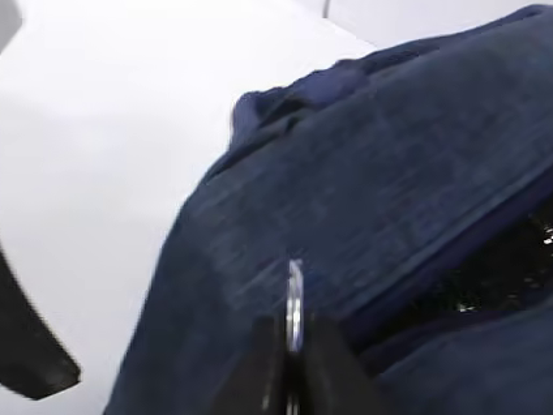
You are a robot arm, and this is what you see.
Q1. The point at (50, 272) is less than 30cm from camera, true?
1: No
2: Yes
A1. 1

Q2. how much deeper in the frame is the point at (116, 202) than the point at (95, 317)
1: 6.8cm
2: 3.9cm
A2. 1

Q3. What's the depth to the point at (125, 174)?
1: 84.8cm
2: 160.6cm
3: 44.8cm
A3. 3

